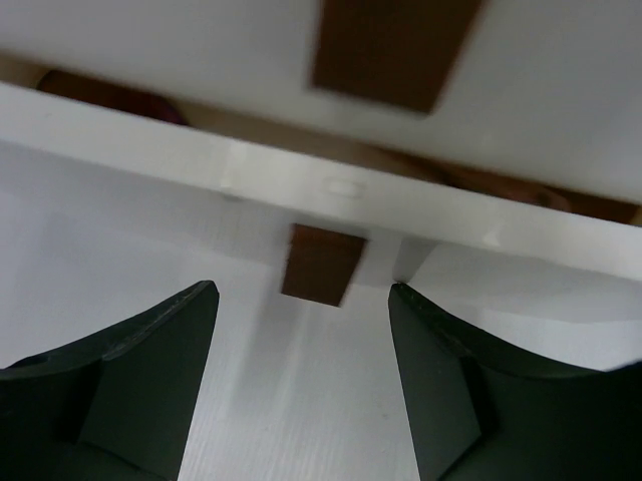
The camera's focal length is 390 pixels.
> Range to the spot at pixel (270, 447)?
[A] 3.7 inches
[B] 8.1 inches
[B] 8.1 inches
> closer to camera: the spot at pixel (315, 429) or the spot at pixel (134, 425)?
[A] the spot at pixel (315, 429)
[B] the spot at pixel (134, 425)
[B] the spot at pixel (134, 425)
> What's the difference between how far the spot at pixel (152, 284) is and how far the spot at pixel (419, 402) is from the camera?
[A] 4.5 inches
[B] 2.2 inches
[A] 4.5 inches
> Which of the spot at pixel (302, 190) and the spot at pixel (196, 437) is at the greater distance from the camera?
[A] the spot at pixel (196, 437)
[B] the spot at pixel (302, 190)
[A] the spot at pixel (196, 437)
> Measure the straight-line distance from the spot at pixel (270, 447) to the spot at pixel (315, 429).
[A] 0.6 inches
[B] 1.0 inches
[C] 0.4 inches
[B] 1.0 inches
